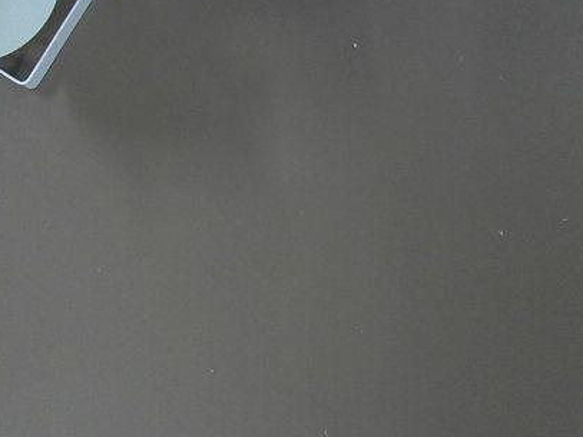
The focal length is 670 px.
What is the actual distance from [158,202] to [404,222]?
0.139m

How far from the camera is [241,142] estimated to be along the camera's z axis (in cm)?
37.6

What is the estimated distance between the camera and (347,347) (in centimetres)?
38.0

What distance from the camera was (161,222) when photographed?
376mm

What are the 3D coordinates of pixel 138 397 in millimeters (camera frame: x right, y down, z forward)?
(-88, 103, 378)

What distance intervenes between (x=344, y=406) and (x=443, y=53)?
0.205 metres

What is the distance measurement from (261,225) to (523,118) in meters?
0.157

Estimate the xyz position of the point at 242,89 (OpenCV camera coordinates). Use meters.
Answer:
(-0.028, -0.073, 0.376)

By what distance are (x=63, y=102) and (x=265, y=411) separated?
8.32 inches

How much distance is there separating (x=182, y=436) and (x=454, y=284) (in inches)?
6.94

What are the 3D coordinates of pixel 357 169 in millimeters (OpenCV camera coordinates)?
(37, -27, 378)

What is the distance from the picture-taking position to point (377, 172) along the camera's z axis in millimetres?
379

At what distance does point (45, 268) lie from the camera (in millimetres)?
375

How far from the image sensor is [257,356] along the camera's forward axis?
14.92 inches

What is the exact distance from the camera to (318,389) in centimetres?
38.0

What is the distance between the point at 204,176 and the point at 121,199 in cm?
5.0

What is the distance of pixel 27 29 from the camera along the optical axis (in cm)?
28.6

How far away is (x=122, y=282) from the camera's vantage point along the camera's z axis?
37.6 centimetres
